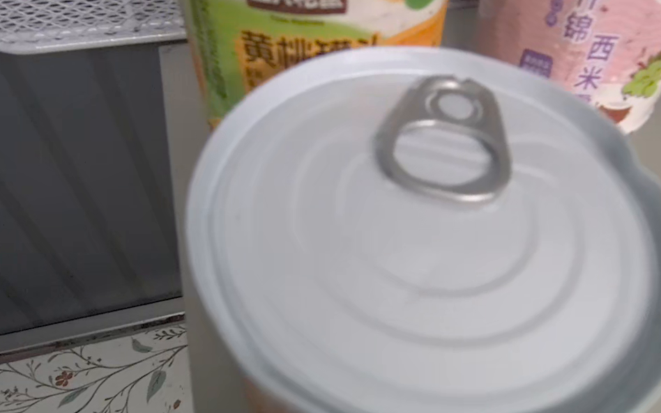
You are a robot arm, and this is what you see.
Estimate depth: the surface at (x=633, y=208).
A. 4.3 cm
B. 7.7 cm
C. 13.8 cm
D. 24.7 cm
B
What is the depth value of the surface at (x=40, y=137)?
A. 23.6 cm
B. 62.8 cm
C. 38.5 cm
C
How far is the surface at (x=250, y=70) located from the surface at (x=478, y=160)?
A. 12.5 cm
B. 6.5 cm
B
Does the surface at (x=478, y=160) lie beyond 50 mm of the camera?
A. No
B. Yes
B
